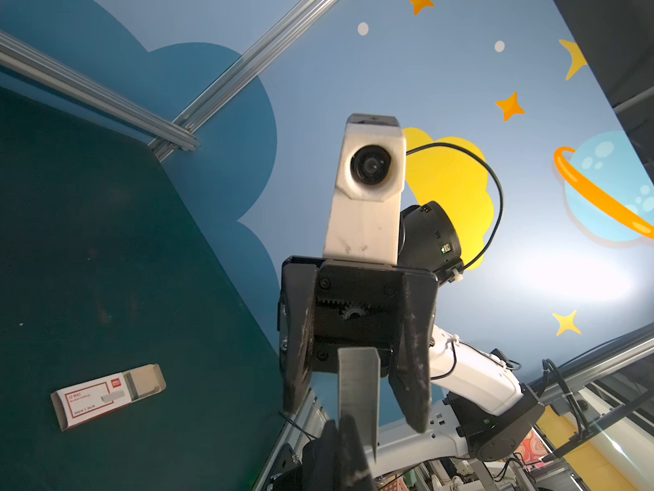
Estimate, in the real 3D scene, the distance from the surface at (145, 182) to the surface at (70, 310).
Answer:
About 34 cm.
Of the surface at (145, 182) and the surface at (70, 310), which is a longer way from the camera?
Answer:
The surface at (145, 182).
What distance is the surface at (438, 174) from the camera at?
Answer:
About 63 cm.
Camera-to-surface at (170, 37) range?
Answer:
About 56 cm.
